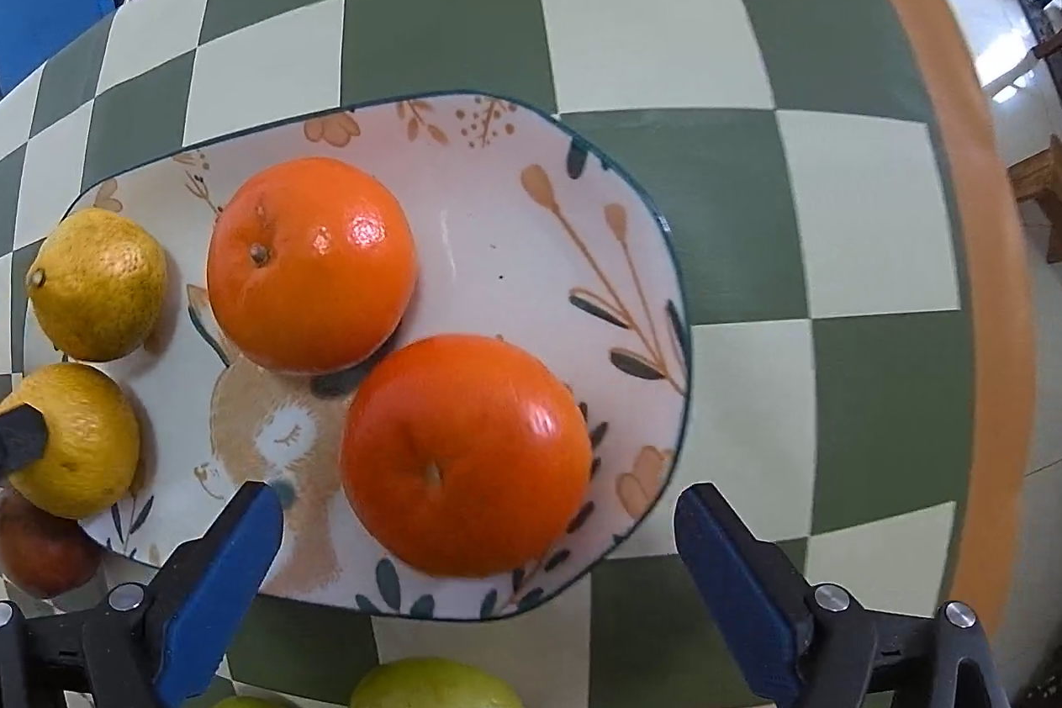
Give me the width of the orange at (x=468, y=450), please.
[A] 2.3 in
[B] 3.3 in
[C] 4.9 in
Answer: A
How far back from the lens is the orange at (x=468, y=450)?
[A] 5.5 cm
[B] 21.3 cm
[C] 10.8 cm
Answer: C
